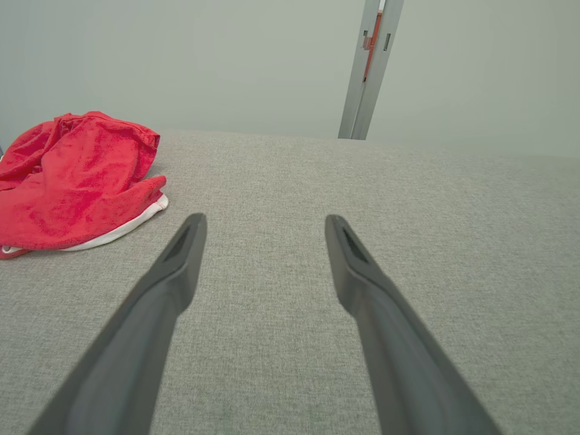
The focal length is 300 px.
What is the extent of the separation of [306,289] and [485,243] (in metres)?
0.180

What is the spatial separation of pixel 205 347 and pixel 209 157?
9.95 inches

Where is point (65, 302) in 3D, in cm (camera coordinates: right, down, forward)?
(-15.9, 6.1, 19.1)

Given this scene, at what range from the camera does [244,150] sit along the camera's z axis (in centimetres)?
39.8

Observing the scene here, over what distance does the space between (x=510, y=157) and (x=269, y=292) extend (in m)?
0.467

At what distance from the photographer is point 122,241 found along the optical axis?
0.783ft

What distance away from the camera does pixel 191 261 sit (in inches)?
3.25

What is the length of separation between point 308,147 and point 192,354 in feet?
1.072

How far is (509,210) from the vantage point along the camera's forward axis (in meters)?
0.338

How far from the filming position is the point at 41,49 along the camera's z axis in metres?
0.603

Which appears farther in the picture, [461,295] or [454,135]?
[454,135]

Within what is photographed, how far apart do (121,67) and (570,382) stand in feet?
2.850

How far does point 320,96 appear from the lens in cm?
72.7

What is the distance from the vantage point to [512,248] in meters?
0.287

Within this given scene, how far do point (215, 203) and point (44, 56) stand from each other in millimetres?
709

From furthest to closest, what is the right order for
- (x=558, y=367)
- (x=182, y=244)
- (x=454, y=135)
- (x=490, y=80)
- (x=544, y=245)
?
1. (x=454, y=135)
2. (x=490, y=80)
3. (x=544, y=245)
4. (x=558, y=367)
5. (x=182, y=244)

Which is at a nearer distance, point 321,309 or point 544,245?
point 321,309

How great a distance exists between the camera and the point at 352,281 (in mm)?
83

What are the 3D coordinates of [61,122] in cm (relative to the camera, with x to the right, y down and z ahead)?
(-25.3, -10.5, 29.2)

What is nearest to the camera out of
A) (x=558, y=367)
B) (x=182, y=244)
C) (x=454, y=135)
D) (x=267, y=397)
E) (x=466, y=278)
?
(x=182, y=244)

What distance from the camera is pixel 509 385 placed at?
0.195 metres

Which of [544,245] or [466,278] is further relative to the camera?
[544,245]

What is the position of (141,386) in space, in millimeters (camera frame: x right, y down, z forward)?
(-31, 36, 59)
